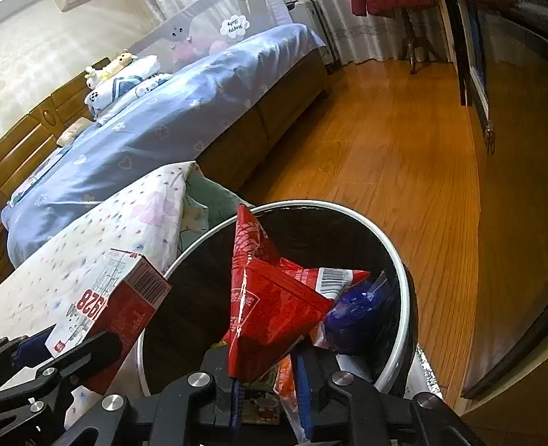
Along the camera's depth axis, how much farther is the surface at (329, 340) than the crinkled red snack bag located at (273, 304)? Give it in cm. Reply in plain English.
Behind the crinkled red snack bag located at (273, 304), at a greater camera distance, sits the surface at (329, 340), by 11.3cm.
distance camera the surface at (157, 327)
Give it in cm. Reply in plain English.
In this image, the depth of the surface at (157, 327) is roughly 21.4cm.
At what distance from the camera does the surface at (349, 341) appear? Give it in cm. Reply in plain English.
In this image, the depth of the surface at (349, 341) is roughly 20.5cm.
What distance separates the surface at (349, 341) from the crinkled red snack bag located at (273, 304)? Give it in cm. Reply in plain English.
Going straight from the surface at (349, 341) to the crinkled red snack bag located at (273, 304) covers 14.1cm.
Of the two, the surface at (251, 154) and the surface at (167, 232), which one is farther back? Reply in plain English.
Of the surface at (251, 154) and the surface at (167, 232), the more distant from the viewpoint is the surface at (251, 154).
